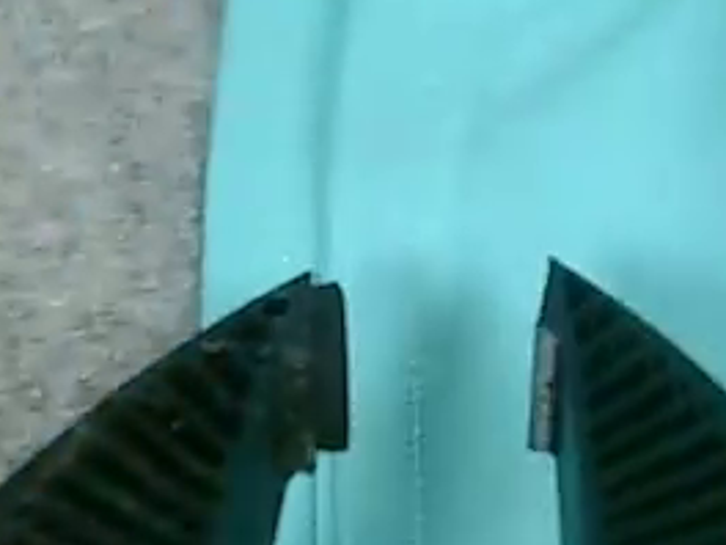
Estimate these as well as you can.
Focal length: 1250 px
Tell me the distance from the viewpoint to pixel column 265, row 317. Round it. 0.12 m.
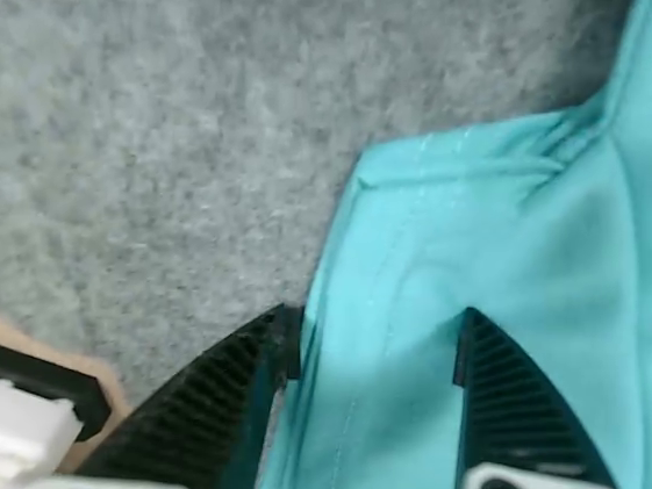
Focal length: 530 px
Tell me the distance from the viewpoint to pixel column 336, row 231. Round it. 0.11 m.
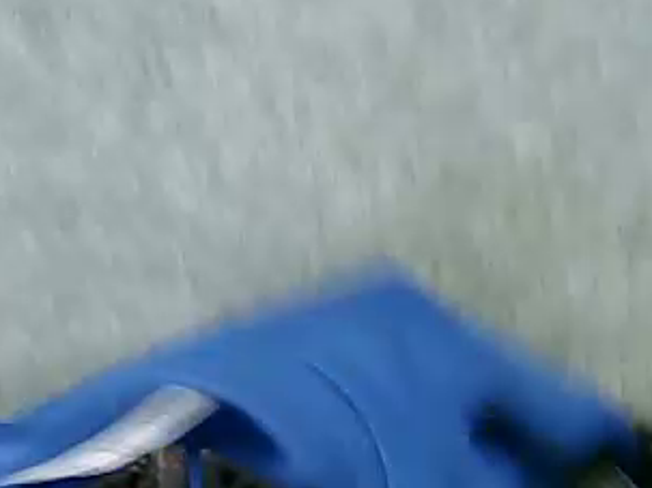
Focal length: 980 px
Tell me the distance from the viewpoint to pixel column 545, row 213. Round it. 0.38 m.
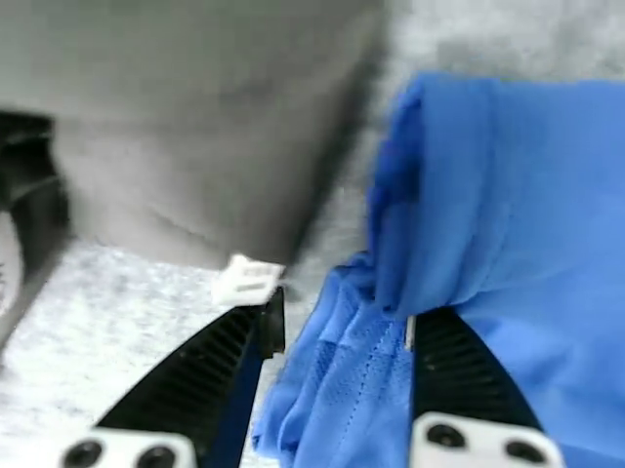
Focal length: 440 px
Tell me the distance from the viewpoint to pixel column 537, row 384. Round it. 0.12 m.
